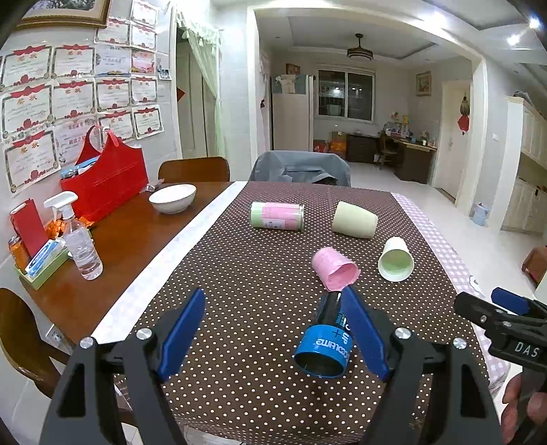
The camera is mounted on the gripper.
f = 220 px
> Is the point at column 248, row 349 set back farther from the camera than the point at column 336, row 106? Yes or no?
no
> Which is the more distant of the point at column 205, row 388 and the point at column 328, row 140?
the point at column 328, row 140
> For the log: distance between the point at column 328, row 140 and the point at column 248, row 349?
514 cm
> Say how far the point at column 346, row 92 is from the point at column 439, row 134.
233 cm
> What's the distance to the point at column 346, row 92 from the camera position?
421 cm
